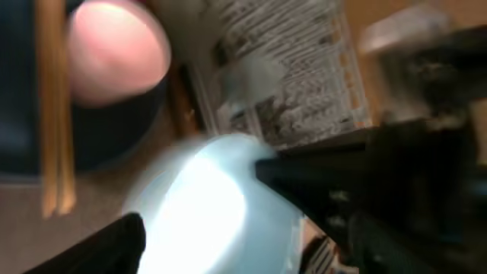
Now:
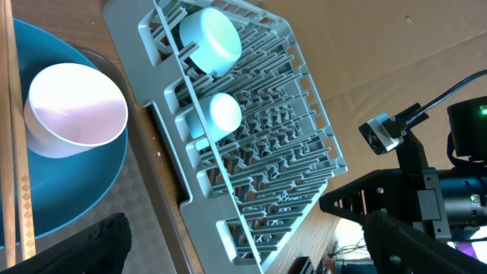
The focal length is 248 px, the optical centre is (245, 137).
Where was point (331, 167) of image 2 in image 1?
hidden
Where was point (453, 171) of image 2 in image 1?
moved
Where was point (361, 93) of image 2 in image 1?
hidden
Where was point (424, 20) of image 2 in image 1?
out of view
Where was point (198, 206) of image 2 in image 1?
hidden
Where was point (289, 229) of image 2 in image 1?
hidden
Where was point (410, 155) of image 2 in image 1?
moved
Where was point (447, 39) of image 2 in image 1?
out of view
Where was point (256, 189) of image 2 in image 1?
hidden
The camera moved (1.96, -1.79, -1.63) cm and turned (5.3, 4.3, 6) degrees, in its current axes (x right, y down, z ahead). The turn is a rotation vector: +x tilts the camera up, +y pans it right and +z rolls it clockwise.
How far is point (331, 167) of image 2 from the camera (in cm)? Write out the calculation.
Same point in image 1: hidden, so can't triangulate
Depth ≈ 68.4 cm
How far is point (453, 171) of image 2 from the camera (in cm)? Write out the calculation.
Same point in image 1: it moved, so can't triangulate
Depth ≈ 25.4 cm
